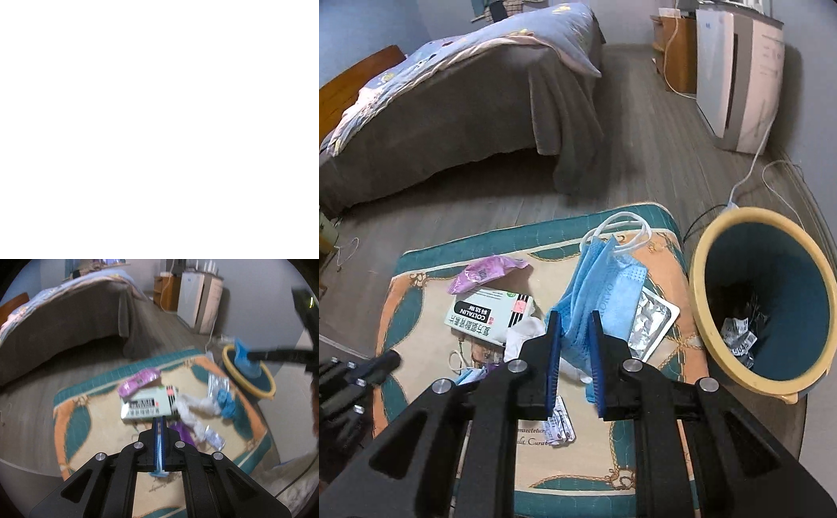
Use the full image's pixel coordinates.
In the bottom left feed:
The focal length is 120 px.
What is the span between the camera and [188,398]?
26.4 cm

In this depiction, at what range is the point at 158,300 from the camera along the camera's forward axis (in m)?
1.314

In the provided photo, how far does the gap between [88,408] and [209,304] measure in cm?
108.0

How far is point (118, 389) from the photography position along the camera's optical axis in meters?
0.267

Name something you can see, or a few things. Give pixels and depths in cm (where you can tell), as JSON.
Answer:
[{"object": "blue glove", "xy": [226, 402], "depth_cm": 24.6}, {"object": "purple tube", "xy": [182, 432]}, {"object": "light blue face mask", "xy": [159, 444]}, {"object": "patterned mat", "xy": [103, 437], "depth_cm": 22.5}]

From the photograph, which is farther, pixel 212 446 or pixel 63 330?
pixel 63 330

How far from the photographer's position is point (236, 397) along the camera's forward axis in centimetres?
29.5

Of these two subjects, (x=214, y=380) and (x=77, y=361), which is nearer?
(x=214, y=380)

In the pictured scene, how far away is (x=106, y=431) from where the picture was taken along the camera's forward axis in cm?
23.5

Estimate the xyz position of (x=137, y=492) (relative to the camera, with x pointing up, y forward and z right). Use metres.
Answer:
(-0.188, 0.166, -0.041)

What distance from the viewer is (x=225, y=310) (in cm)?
80.2

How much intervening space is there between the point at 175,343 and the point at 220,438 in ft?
2.518

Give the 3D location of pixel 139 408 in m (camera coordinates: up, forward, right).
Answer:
(-0.037, 0.254, -0.041)

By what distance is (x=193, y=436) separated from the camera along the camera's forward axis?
238 mm

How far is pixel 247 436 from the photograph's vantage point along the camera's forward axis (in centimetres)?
22.7

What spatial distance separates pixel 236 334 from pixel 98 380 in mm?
1025

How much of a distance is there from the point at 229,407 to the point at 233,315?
0.936m

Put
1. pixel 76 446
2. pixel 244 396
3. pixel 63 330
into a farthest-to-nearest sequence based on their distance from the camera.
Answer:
pixel 63 330
pixel 244 396
pixel 76 446
